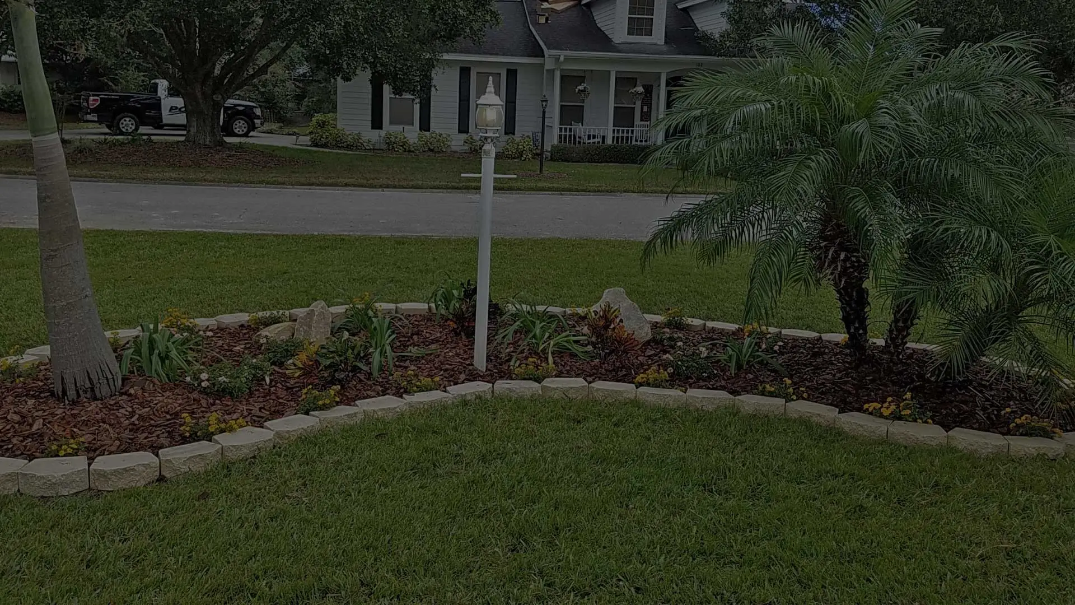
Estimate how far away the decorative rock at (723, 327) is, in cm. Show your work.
Opposite edges: (705, 324), (739, 327)
Physical size ≈ 21.4 cm
Apparent size = √((739 - 705)² + (327 - 324)²) = 34 px
Focal length ≈ 850 px
Distance from the camera = focal length · physical size / apparent size = 850 · 21.4 / 34 = 535.0 cm
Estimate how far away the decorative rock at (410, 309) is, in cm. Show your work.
Opposite edges: (396, 308), (429, 308)
Physical size ≈ 21.3 cm
Apparent size = 429 - 396 = 33 px
Distance from the camera = focal length · physical size / apparent size = 850 · 21.3 / 33 = 548.6 cm
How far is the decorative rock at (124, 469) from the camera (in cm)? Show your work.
Opposite edges: (89, 475), (159, 466)
Physical size ≈ 26.1 cm
Apparent size = √((159 - 89)² + (475 - 466)²) = 71 px
Distance from the camera = focal length · physical size / apparent size = 850 · 26.1 / 71 = 312.5 cm
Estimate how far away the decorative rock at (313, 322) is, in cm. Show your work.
Opposite edges: (317, 301), (317, 344)
Physical size ≈ 23.6 cm
Apparent size = 344 - 301 = 43 px
Distance from the camera = focal length · physical size / apparent size = 850 · 23.6 / 43 = 466.5 cm
